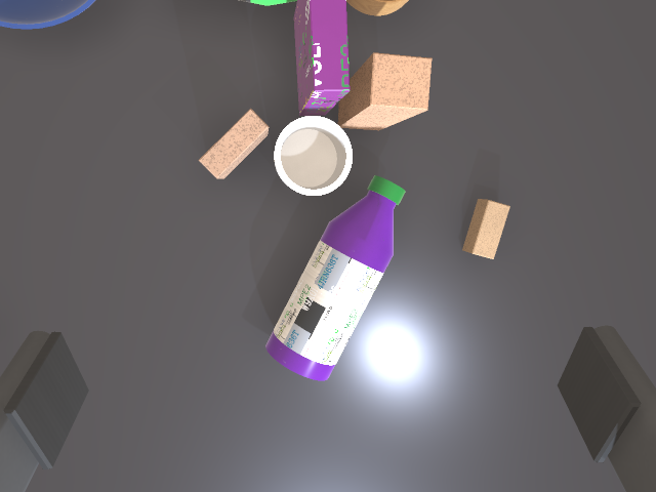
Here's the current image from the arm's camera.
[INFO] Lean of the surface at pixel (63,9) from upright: 40 deg
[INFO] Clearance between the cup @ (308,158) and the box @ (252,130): 0.9 centimeters
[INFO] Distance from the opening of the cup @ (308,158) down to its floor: 4.0 centimeters
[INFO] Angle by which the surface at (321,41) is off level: 0 deg
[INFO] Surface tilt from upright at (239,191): 90 deg
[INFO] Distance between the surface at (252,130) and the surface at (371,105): 9.5 centimeters
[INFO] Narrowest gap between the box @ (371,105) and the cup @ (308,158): 0.7 centimeters
